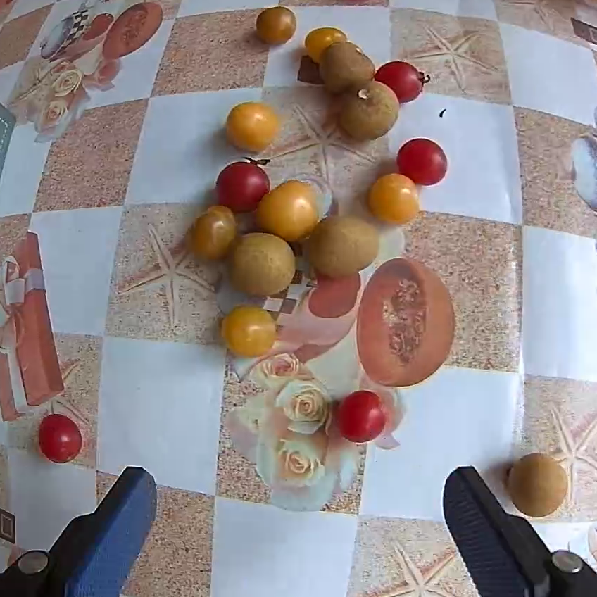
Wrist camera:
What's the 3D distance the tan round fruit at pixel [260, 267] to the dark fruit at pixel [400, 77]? ~110 mm
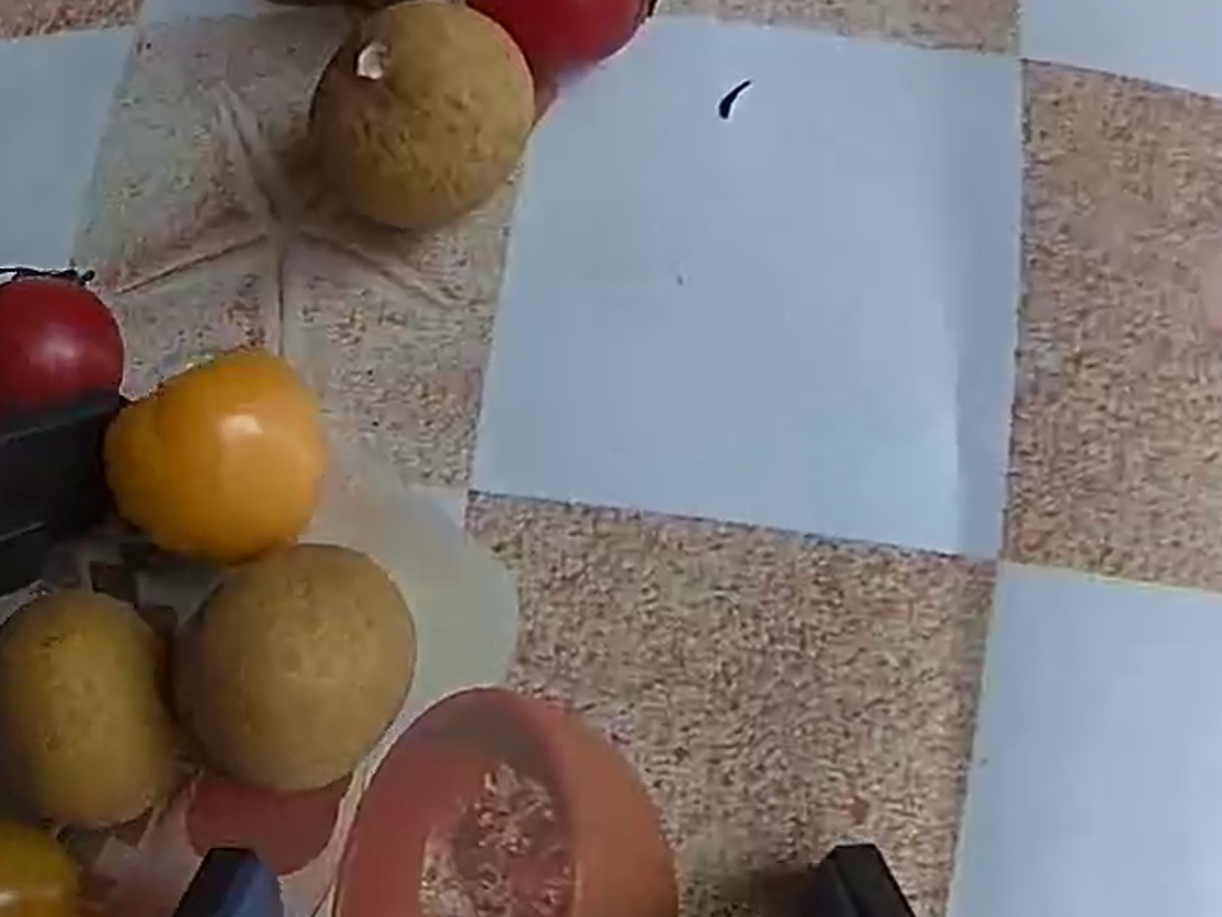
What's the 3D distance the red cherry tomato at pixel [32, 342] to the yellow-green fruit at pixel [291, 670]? ~55 mm
